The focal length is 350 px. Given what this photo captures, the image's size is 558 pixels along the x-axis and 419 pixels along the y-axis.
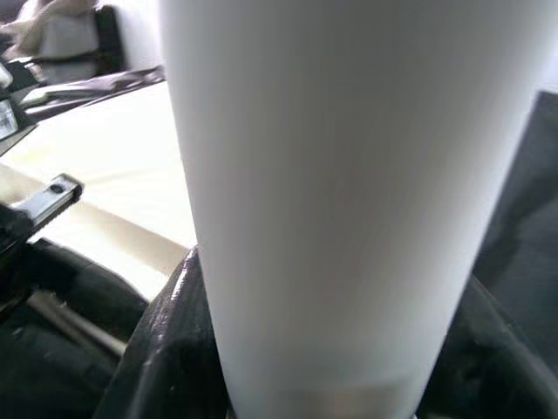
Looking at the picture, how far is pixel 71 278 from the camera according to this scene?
14.8cm

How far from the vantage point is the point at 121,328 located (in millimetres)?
143

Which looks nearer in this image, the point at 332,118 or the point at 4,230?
the point at 332,118

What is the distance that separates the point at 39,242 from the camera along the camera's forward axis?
0.493ft

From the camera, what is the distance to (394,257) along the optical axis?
5.3 centimetres

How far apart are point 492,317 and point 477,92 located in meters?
0.039

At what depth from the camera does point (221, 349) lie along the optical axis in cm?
6.1

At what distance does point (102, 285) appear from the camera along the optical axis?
0.148m

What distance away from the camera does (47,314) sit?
5.84 inches

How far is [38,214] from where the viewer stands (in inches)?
5.60

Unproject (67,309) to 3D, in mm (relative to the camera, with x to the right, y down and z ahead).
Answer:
(-90, 44, 149)

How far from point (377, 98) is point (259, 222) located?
24mm

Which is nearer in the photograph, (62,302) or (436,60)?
(436,60)

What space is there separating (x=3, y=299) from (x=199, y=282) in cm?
13.2

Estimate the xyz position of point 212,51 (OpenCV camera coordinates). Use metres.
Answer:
(-0.009, -0.020, 0.046)

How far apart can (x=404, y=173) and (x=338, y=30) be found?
2.0 centimetres

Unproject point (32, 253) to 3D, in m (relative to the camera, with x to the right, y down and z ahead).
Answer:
(-0.105, 0.020, 0.148)

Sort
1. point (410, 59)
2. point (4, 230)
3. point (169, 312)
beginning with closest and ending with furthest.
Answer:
point (410, 59), point (169, 312), point (4, 230)

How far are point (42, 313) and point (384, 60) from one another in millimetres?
168

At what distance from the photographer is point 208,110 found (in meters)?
0.050

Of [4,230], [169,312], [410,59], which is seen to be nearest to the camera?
[410,59]

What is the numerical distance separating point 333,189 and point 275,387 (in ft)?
0.110

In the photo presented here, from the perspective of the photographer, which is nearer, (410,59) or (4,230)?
(410,59)
